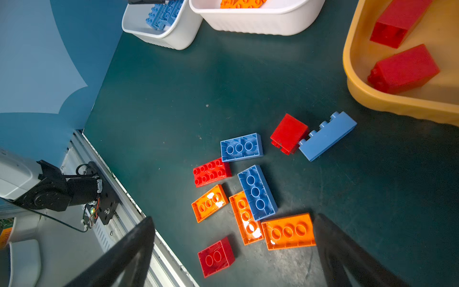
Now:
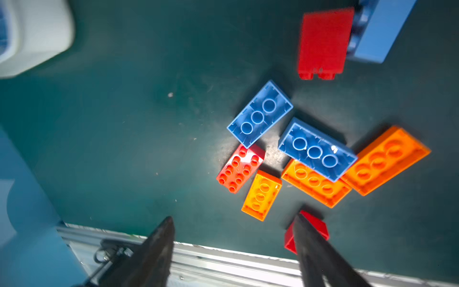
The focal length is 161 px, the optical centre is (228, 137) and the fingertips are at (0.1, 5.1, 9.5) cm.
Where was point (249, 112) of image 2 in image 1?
[237, 142]
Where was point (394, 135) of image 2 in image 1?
[304, 217]
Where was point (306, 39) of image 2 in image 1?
[281, 125]
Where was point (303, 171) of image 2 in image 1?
[243, 203]
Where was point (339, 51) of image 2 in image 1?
[293, 141]
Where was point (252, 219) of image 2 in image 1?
[192, 217]
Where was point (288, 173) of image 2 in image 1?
[235, 199]
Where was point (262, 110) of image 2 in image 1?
[243, 145]
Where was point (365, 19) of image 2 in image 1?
[311, 135]
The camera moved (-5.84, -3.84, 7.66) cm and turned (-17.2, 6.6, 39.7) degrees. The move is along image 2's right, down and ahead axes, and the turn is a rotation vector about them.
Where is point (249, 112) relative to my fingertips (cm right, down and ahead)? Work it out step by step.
Match in image 1: (237, 142)
Lens distortion: small
With the camera's turn undone = (237, 142) rotated by (17.2, -6.6, -39.7) degrees = (204, 96)
Parallax in x = 204 - 249 = -45 px
Pixels from centre = 204 - 228 = -24 px
Depth = (focal length * move right - pixels from centre * move ahead) / parallax = (161 * (-5.84) - (-24) * 7.66) / (-45) = (-940.24 - (-183.84)) / (-45) = -756.4 / (-45) = 16.8 cm
Right of the camera = (x - centre x) * depth / focal length = (249 - 228) * 16.8 / 161 = 2.2 cm
Down from the camera = (y - centre y) * depth / focal length = (112 - 137) * 16.8 / 161 = -2.6 cm
Offset = (right, down, depth) - fingertips = (2.2, -2.6, 16.8) - (0.1, 5.1, 9.5) = (2.1, -7.7, 7.3) cm
Would closing now pinch that exact spot? no
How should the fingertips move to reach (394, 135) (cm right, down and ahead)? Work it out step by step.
Match in image 1: (304, 217)
Lens distortion: small
With the camera's turn undone = (304, 217) rotated by (17.2, -6.6, -39.7) degrees = (295, 111)
Parallax in x = 295 - 394 = -99 px
Pixels from centre = 295 - 228 = 67 px
Depth = (focal length * move right - pixels from centre * move ahead) / parallax = (161 * (-5.84) - 67 * 7.66) / (-99) = (-940.24 - 513.22) / (-99) = -1453.46 / (-99) = 14.7 cm
Right of the camera = (x - centre x) * depth / focal length = (394 - 228) * 14.7 / 161 = 15.2 cm
Down from the camera = (y - centre y) * depth / focal length = (135 - 137) * 14.7 / 161 = -0.2 cm
Offset = (right, down, depth) - fingertips = (15.2, -0.2, 14.7) - (0.1, 5.1, 9.5) = (15.1, -5.3, 5.2) cm
Would closing now pinch that exact spot? no
